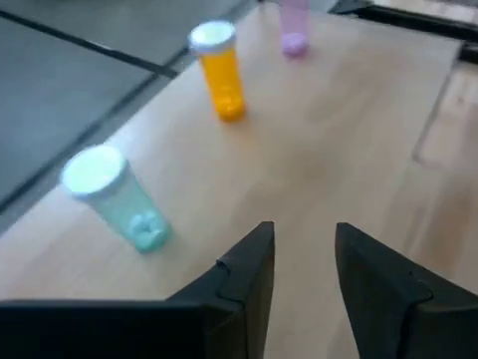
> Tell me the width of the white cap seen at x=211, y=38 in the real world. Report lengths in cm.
Probably around 2.7 cm.
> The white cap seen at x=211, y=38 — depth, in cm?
I'd estimate 18.7 cm.
